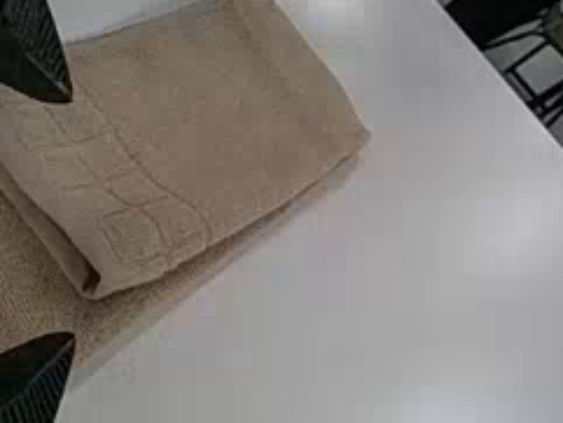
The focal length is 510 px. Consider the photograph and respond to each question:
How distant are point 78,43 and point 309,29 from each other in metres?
0.238

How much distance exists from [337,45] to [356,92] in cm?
5.6

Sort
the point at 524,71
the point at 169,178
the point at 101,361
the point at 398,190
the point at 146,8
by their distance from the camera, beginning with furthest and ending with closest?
the point at 524,71 > the point at 398,190 > the point at 146,8 > the point at 169,178 > the point at 101,361

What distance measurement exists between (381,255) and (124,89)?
0.233 m

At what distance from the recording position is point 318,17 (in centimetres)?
51.4

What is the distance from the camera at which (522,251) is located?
52.9cm

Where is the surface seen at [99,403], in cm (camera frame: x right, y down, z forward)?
(-9.3, 9.8, 25.5)

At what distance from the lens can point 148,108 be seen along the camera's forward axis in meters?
0.336

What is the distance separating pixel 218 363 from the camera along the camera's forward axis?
29.8 cm

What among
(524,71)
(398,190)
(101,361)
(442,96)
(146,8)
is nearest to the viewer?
(101,361)

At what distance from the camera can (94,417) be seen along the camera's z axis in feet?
0.822

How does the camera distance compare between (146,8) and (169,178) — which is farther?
(146,8)

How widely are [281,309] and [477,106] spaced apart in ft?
1.356

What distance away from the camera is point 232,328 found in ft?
1.029

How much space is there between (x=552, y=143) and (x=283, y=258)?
507 millimetres

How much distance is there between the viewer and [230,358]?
0.304 metres

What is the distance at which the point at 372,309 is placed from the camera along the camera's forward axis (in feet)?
1.257

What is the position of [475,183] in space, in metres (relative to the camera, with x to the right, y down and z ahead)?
(0.203, -0.030, 0.537)

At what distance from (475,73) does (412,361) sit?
421mm

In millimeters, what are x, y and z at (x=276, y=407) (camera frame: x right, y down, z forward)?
(-3, 119, 306)

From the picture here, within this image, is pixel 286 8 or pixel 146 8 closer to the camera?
pixel 146 8

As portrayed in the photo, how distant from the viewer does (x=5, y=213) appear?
26.1cm
